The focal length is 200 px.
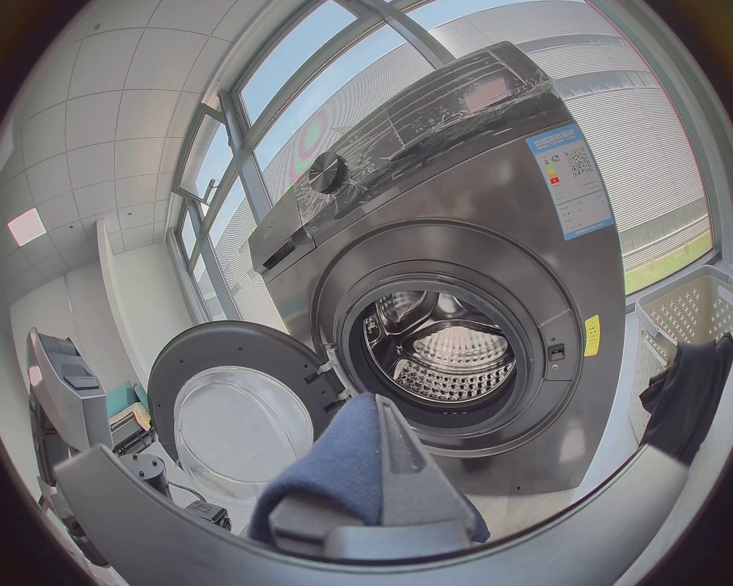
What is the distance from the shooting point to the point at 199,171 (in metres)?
1.82

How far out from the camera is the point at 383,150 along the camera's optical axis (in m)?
0.20

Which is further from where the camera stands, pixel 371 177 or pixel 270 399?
pixel 270 399

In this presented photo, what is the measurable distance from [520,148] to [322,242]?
283 mm

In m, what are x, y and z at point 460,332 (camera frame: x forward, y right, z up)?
(0.544, 0.274, -0.117)

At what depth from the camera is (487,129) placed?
0.14 m

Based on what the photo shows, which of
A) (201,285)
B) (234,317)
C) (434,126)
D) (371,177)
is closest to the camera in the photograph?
(434,126)

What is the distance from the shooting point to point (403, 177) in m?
0.21

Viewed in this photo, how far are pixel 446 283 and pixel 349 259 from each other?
144mm

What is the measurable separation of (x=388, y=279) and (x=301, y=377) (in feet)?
0.84

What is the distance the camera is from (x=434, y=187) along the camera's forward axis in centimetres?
19.7

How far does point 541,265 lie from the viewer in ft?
0.55

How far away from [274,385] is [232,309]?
2.52 m

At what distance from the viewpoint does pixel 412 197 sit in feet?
0.70

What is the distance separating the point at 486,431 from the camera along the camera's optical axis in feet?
0.88

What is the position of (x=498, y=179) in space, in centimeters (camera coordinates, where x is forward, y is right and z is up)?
(16.2, 13.4, 11.6)

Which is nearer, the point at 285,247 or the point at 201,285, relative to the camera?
the point at 285,247

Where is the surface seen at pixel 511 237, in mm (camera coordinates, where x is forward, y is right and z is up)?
(177, 152, 58)

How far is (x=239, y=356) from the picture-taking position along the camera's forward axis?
32.2 centimetres

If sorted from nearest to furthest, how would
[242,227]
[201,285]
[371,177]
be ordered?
[371,177] → [242,227] → [201,285]

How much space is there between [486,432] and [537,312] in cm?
23.9

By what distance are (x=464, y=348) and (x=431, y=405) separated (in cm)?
23.4
